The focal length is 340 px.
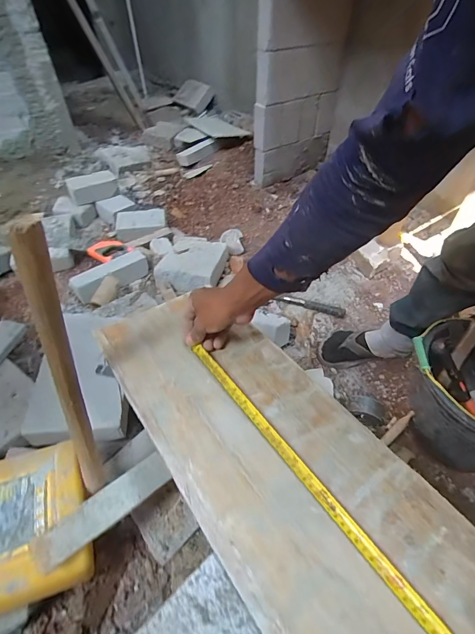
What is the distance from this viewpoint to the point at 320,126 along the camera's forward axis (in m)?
1.790

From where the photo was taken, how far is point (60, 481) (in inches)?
23.30

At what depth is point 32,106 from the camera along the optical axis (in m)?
1.698

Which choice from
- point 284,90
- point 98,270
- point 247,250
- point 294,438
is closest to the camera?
point 294,438

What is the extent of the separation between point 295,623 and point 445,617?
0.143 metres

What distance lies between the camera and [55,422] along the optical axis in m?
0.690

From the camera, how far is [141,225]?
1.359 m

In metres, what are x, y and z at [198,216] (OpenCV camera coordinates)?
(-0.175, -0.457, 1.541)

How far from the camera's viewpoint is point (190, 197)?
65.27 inches

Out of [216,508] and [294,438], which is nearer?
[216,508]

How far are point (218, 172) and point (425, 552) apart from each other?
1818mm

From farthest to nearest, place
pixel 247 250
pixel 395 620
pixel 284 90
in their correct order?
pixel 284 90 → pixel 247 250 → pixel 395 620

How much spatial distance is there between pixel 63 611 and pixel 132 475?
0.245m

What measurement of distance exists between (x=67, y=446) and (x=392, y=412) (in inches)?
29.83

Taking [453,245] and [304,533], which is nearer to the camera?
[304,533]

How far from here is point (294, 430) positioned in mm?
462

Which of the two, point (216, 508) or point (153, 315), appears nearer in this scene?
point (216, 508)

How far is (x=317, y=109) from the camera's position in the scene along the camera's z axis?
1.723 meters

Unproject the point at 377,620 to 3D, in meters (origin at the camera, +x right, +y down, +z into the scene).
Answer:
(0.134, 0.289, 0.323)

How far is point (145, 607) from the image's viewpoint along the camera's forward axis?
60.8 centimetres

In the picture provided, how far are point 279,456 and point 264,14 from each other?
156.6cm

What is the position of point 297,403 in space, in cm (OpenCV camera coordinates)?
(8.8, 12.6, 49.6)

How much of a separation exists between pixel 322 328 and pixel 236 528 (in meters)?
0.765
